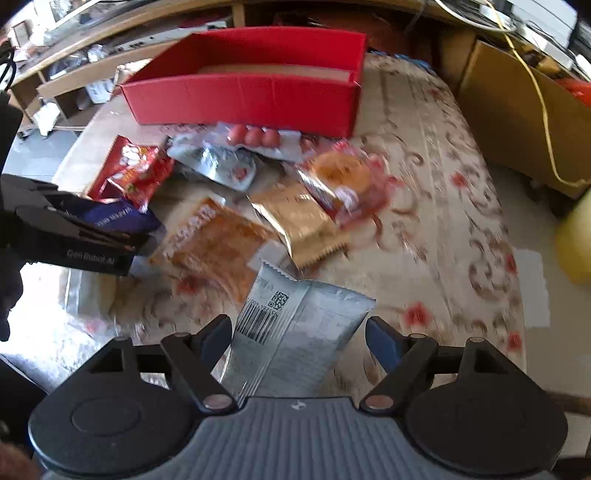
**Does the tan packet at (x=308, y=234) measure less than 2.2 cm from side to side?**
No.

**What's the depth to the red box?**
24.5 cm.

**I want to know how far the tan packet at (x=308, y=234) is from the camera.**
21.2 cm.

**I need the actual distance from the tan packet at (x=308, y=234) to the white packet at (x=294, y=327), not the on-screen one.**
10.1 cm.

